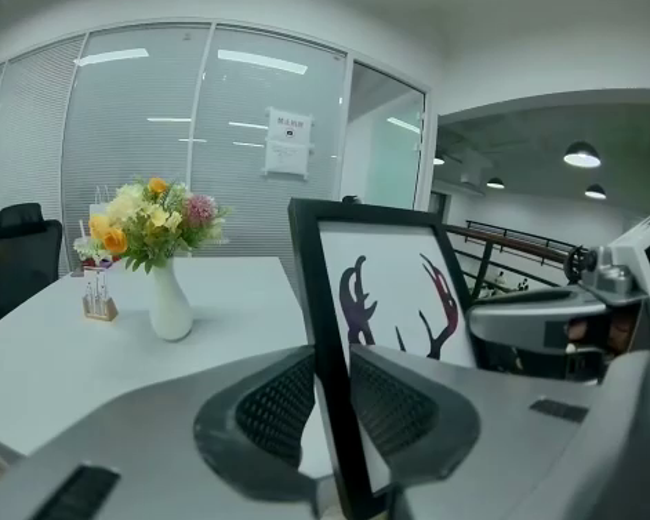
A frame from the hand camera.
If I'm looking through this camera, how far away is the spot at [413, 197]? The photo places the spot at [413, 197] at a depth of 1.95 m.
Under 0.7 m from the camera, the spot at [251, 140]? no
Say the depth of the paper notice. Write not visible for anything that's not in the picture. The paper notice is at a depth of 1.39 m.
